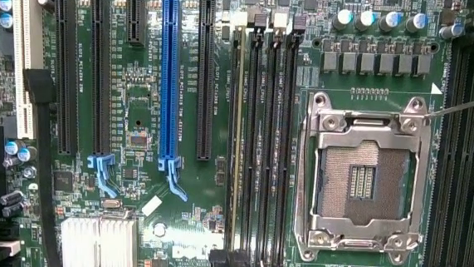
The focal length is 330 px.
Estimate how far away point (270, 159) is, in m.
0.197
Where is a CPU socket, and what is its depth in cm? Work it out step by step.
Pixel: (362, 159)
Edge pixels: (357, 249), (367, 111)
Span in the image = √((367 − 357)² + (249 − 111)²) = 138 px
Actual span ≈ 8.3 cm
Depth = focal length × actual span / span in the image = 330 × 8.3 / 138 = 19.8 cm
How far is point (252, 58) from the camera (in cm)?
18.8
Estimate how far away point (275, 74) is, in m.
0.190
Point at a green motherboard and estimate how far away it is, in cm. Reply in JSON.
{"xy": [255, 166], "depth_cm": 19.8}
